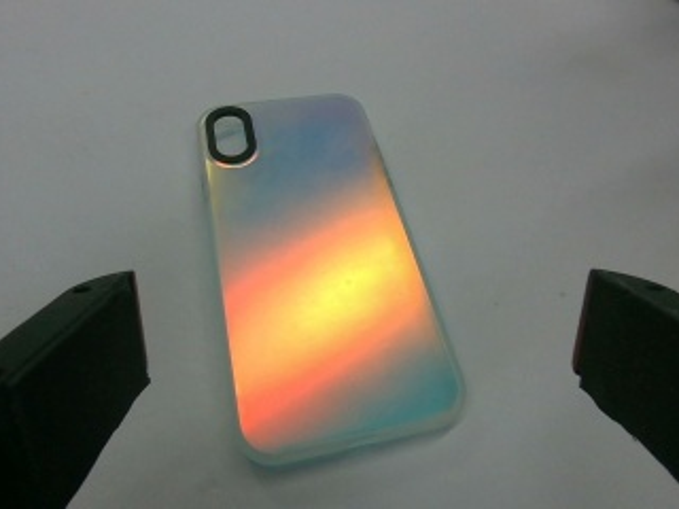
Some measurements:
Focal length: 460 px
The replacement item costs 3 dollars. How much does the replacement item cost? 3 dollars
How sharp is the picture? Slightly soft and grainy
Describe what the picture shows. A shiny, rainbow-tinted phone case with a black-rimmed camera cutout lies on a plain pale grey surface between two dark gripper fingers.
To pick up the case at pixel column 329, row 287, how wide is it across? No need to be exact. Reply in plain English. The true width of the case at pixel column 329, row 287 is 76 millimetres.
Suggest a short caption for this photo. Iridescent phone case on a pale surface
